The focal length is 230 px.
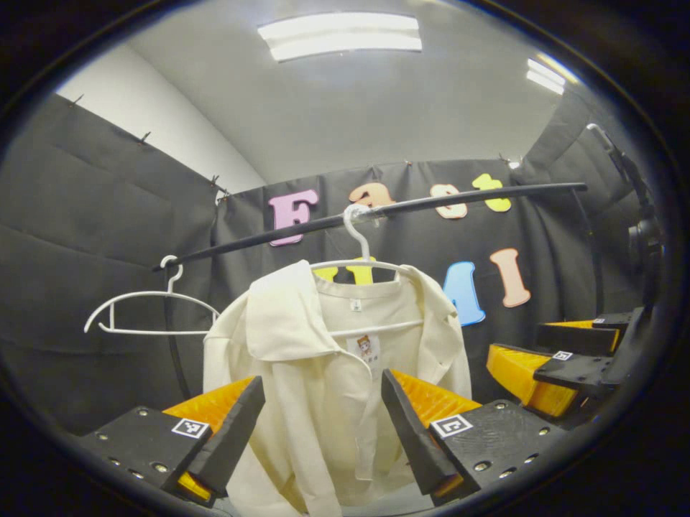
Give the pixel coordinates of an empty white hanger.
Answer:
(147, 313)

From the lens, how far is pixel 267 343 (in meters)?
0.208

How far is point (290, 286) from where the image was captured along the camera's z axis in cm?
25.3

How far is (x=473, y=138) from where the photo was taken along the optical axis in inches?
85.37

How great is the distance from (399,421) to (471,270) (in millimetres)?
1092

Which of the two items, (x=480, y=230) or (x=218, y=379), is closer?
(x=218, y=379)

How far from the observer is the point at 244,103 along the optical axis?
1.784 metres

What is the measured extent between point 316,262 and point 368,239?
29.4 cm

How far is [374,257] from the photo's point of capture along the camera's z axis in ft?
3.644

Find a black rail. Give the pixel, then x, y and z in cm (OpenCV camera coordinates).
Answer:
(435,202), at (15.4, -10.7, 35.7)

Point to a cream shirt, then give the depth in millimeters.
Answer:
(321,337), 226 millimeters

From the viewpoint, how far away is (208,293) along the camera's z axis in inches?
41.39

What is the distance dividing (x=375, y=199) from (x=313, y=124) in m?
1.761

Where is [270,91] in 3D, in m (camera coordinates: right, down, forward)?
(-0.695, -1.980, 1.679)

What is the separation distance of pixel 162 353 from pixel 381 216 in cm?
104.5

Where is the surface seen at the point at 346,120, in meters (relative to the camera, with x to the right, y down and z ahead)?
(0.061, -1.790, 2.185)

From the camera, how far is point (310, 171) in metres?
3.097

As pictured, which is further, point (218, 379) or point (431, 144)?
point (431, 144)

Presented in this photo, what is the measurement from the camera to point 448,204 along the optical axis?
1.170ft
